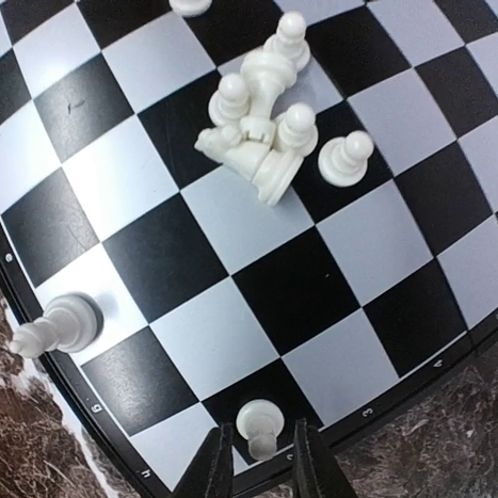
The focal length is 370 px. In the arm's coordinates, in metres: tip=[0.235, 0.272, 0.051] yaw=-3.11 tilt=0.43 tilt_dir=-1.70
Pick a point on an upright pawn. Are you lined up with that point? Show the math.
Upright pawn: at (257, 424)
Where the gripper would land: (261, 431)
Gap right in the image ≈ -0.001 m
Gap up in the image ≈ -0.002 m
Image right, in the arm's axes = (cos(yaw), sin(yaw)) = (cos(-3.11), sin(-3.11)) = (-1.000, -0.032)
Image up, in the arm's axes = (-sin(yaw), cos(yaw)) = (0.032, -1.000)
Move = gap right × image right + gap up × image up = -0.001 × (-1.000, -0.032) + (-0.002) × (0.032, -1.000) = (0.001, 0.002) m
Goal = tip + move = (0.235, 0.272) + (0.001, 0.002) = (0.236, 0.274) m
Length of the move = √(0.001² + 0.002²) = 0.002 m
Lined up (within 0.02 m)? 0.002 < 0.02, so yes
